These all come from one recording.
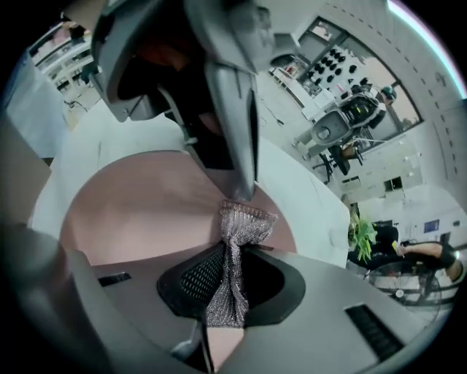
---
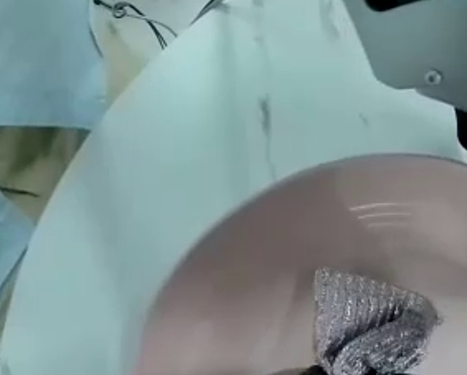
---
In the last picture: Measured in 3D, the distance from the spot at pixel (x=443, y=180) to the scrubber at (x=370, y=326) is 0.071 m.
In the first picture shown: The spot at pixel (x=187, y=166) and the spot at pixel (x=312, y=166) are 2.018 m apart.
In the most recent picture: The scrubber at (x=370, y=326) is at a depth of 0.080 m.
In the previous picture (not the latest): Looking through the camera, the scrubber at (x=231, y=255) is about 0.090 m away.
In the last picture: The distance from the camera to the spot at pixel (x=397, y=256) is 0.095 m.
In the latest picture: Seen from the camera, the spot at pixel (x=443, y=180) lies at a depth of 0.079 m.
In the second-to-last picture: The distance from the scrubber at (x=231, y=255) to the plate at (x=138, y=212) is 0.097 m.
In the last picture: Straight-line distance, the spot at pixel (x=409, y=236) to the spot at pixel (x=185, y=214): 0.118 m.
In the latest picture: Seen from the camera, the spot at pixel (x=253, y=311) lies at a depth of 0.106 m.
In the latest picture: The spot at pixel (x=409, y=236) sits 0.092 m from the camera.
